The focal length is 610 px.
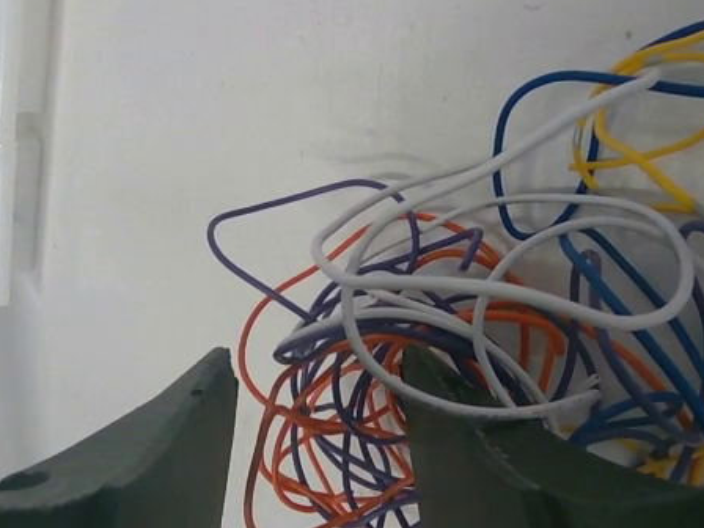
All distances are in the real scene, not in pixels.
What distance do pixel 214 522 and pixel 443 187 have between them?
99 mm

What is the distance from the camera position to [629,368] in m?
0.128

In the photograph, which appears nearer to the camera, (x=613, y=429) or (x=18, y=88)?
(x=613, y=429)

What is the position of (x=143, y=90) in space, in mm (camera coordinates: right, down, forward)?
(-98, -81, 289)

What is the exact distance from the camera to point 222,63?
0.238 metres

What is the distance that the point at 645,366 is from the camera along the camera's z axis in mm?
126

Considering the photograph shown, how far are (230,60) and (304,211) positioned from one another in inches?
2.76

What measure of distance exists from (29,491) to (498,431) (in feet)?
0.210

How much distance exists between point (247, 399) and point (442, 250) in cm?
12.4

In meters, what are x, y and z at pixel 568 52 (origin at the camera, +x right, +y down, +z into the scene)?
(0.047, -0.046, 0.141)

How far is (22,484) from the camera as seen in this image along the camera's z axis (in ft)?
0.229

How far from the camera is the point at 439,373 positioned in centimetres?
12.3

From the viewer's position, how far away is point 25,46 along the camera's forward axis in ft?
1.143

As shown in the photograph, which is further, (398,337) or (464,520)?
(398,337)

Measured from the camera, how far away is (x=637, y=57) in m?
0.129

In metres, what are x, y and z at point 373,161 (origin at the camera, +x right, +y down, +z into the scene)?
(0.006, -0.030, 0.185)

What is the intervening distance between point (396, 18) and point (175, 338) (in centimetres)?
18.2

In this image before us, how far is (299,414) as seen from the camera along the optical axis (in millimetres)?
168

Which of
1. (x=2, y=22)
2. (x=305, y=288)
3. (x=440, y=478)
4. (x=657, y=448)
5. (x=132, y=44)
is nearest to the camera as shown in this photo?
(x=440, y=478)

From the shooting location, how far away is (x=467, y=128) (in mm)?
160

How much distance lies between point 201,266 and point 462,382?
0.561 ft

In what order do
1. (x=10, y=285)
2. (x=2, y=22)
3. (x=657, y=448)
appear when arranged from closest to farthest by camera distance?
1. (x=657, y=448)
2. (x=2, y=22)
3. (x=10, y=285)
